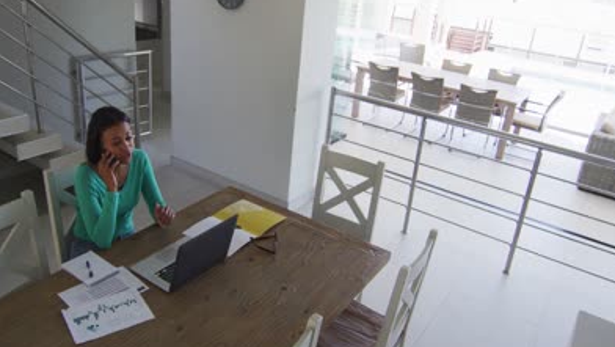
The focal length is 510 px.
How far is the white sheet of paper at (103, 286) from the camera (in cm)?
177.2
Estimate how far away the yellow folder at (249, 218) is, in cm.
233.2
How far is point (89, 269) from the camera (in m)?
1.86
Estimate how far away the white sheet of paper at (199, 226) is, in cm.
221.5
